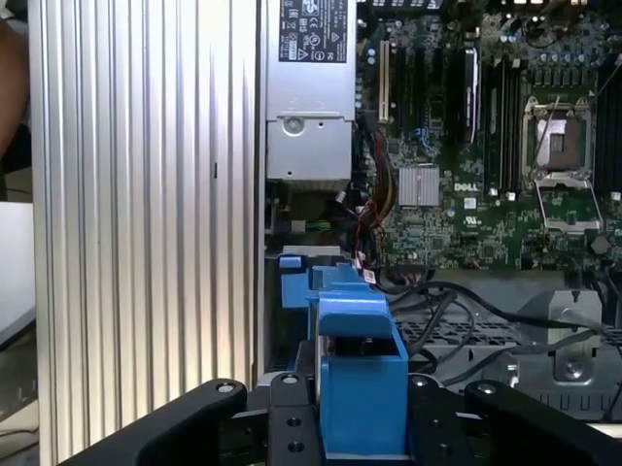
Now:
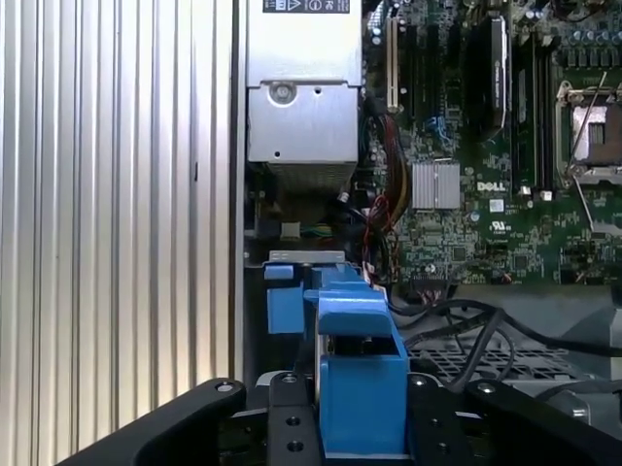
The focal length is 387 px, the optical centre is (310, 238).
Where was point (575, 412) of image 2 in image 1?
[509, 366]
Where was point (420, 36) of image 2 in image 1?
[409, 56]
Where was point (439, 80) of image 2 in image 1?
[424, 95]
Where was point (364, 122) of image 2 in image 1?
[359, 134]
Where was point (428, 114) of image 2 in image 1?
[413, 125]
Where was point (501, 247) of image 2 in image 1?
[473, 238]
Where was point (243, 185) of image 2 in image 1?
[264, 197]
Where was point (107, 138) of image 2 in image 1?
[139, 141]
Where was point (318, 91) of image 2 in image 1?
[321, 124]
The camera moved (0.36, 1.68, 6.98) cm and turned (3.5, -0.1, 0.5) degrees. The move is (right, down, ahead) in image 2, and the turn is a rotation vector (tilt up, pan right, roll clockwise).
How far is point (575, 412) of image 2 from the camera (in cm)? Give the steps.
In image 1: (509, 366)
Lens distortion: small
Without the rotation = (509, 366) rotated by (-3.5, 0.1, -0.5) degrees = (516, 391)
Parallax in x = 516 - 575 = -59 px
Pixels from centre = 516 - 310 = 206 px
Depth = (focal length · move right - pixels from centre · move ahead) / parallax = (387 · 0.36 - 206 · 6.98) / (-59) = (139.32 - 1437.88) / (-59) = -1298.56 / (-59) = 22.0 cm
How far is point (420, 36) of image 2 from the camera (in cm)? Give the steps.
In image 1: (409, 56)
Lens distortion: small
Without the rotation = (409, 56) rotated by (-3.5, 0.1, -0.5) degrees = (406, 83)
Parallax in y = 83 - 36 = 47 px
Pixels from centre = 83 - 238 = -155 px
Depth = (focal length · move down - pixels from centre · move ahead) / parallax = (387 · 1.68 - (-155) · 6.98) / 47 = (650.16 - (-1081.9)) / 47 = 1732.06 / 47 = 36.9 cm
